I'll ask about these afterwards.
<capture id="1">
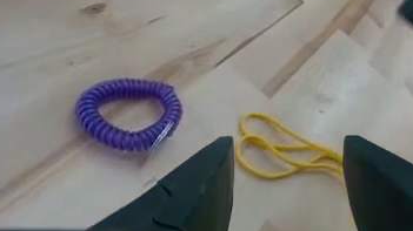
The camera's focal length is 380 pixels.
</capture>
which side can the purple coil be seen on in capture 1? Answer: left
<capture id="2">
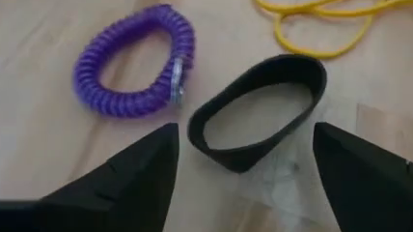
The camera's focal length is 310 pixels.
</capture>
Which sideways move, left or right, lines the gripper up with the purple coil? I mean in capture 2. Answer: left
